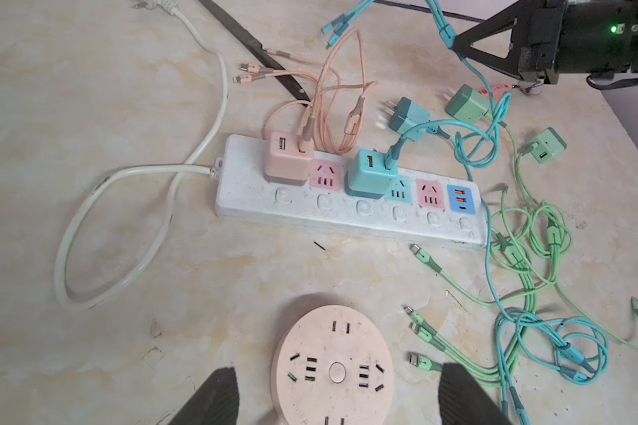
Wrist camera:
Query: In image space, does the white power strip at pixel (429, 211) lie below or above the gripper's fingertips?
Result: above
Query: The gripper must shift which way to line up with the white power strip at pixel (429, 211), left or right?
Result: right
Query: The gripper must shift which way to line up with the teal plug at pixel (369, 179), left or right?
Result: right
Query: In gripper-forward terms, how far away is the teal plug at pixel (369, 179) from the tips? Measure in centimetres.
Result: 23.5 cm
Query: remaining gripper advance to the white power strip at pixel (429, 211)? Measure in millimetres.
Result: 266 mm
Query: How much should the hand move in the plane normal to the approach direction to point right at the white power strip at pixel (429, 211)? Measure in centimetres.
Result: right by 10.5 cm and down by 9.4 cm
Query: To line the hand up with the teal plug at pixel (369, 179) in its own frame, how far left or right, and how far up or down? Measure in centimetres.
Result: right by 3.3 cm and down by 4.4 cm
